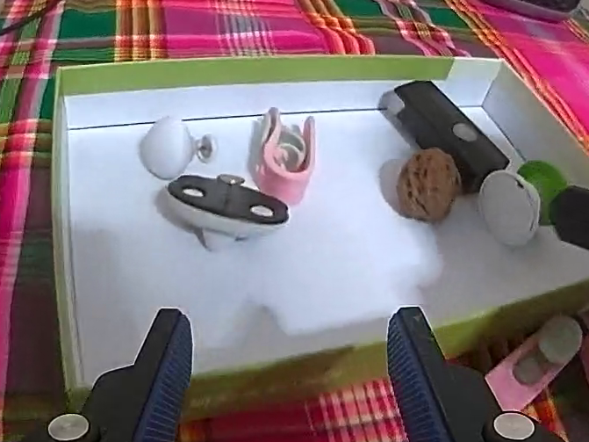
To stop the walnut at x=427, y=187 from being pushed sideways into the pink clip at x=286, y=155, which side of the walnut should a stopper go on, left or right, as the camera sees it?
Left.

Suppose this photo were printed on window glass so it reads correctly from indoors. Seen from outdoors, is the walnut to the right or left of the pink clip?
Left.

